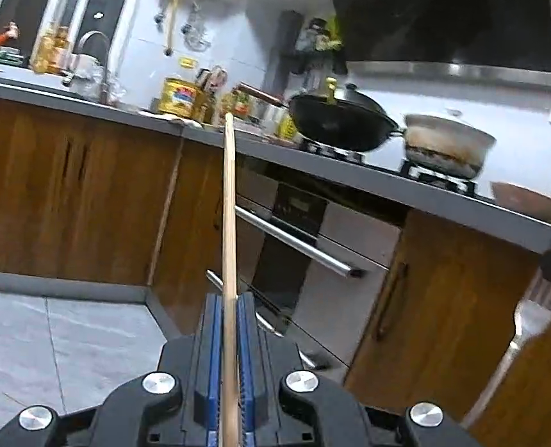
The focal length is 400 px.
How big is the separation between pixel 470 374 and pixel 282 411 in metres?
0.584

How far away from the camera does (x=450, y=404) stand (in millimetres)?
549

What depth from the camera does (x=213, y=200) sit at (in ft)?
4.107

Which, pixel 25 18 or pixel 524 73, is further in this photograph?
pixel 25 18

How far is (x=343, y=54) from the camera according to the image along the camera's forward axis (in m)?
1.541

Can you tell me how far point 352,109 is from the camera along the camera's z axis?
3.596 feet

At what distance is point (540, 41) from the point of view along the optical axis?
831mm

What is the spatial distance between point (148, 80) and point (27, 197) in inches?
36.92

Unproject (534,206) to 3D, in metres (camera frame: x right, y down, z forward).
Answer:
(0.475, -0.026, 0.605)

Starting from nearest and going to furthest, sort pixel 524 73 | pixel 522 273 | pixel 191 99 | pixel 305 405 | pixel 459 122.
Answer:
pixel 305 405, pixel 522 273, pixel 459 122, pixel 524 73, pixel 191 99

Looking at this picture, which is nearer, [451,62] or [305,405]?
[305,405]

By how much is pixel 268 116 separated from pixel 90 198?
906mm

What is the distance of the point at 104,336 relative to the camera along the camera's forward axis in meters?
1.293

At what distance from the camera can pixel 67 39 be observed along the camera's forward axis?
5.358 ft

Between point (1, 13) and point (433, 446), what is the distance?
2230 millimetres

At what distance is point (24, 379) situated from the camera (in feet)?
2.964

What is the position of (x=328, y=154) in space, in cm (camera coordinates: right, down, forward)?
(17.1, -21.7, 122.9)

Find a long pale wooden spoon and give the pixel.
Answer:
[229,240]
